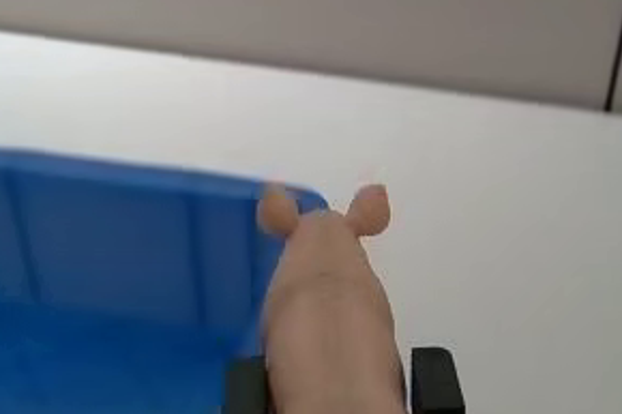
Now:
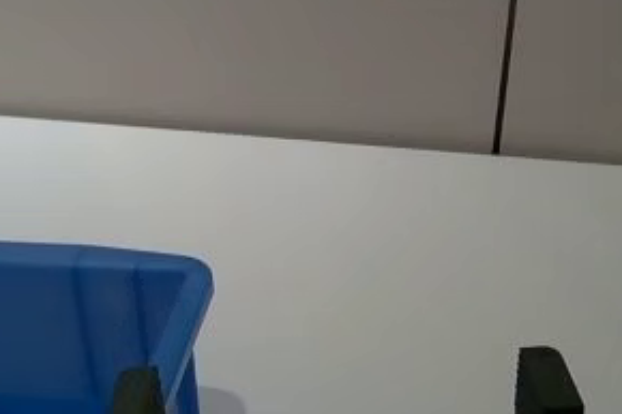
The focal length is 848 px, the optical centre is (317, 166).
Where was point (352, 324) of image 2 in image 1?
[456, 272]
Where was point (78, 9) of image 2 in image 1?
out of view
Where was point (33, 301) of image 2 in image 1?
[147, 223]
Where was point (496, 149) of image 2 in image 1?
[608, 105]
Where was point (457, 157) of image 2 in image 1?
[568, 113]
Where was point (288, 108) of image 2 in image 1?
[395, 52]
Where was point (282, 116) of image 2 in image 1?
[387, 60]
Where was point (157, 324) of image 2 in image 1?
[268, 255]
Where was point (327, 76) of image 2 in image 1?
[437, 21]
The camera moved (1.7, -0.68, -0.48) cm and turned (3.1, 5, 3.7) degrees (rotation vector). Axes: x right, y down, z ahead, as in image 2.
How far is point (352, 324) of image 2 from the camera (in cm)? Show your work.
In image 1: (456, 272)
Lens distortion: small
Without the rotation = (456, 272) rotated by (-3.1, -5, -3.7) degrees = (390, 311)
Disparity in x = 390 - 352 = 38 px
Pixels from centre = 390 - 317 = 73 px
Depth = (focal length · move right - pixels from centre · move ahead) / disparity = (848 · 1.7 - 73 · (-0.48)) / 38 = (1441.6 - (-35.04)) / 38 = 1476.64 / 38 = 38.9 cm
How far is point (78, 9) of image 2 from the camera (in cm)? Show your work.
In image 1: out of view, so can't triangulate
Estimated depth ≈ 55.0 cm
